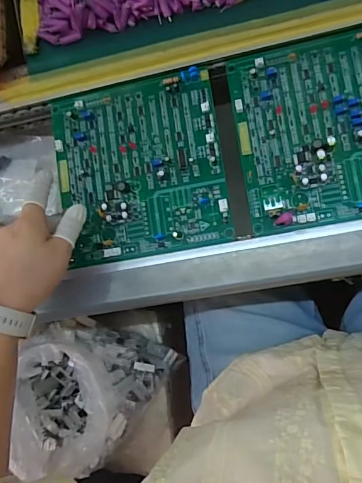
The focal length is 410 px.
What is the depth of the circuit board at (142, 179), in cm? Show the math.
Edge pixels: (126, 84), (155, 254)
Physical size ≈ 18.0 cm
Apparent size = √((155 - 126)² + (254 - 84)²) = 172 px
Depth = focal length × physical size / apparent size = 410 × 18.0 / 172 = 42.9 cm
